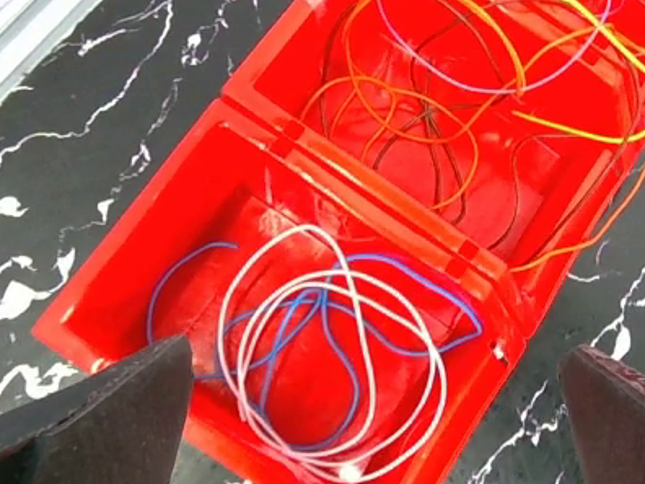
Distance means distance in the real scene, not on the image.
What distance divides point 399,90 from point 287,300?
13.1 cm

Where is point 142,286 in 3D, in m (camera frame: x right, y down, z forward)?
(-0.082, 0.021, 0.301)

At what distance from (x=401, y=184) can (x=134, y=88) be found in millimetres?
152

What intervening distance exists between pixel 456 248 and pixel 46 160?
218 millimetres

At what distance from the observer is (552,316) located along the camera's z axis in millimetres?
339

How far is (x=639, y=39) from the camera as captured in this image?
14.65 inches

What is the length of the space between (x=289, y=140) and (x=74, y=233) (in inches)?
5.34

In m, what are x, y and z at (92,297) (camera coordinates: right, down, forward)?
(-0.090, 0.022, 0.258)

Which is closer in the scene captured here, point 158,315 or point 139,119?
point 158,315

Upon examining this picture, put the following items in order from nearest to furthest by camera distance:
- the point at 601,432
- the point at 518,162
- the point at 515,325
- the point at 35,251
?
1. the point at 601,432
2. the point at 515,325
3. the point at 35,251
4. the point at 518,162

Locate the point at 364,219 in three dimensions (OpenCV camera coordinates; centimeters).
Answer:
(1.8, -0.9, 26.5)

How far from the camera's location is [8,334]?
32.4 cm

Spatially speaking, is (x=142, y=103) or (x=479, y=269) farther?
(x=142, y=103)

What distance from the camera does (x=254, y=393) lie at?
1.049 ft

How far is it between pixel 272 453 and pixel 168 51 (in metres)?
0.223

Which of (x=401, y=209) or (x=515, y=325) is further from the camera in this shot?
(x=515, y=325)

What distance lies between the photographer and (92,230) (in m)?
0.337

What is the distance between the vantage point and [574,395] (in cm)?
12.3

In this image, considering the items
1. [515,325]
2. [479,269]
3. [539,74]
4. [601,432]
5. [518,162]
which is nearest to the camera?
[601,432]

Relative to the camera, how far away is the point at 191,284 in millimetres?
331

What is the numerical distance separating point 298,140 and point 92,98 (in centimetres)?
14.3

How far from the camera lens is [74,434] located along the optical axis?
0.301 feet

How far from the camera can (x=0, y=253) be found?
0.332 metres
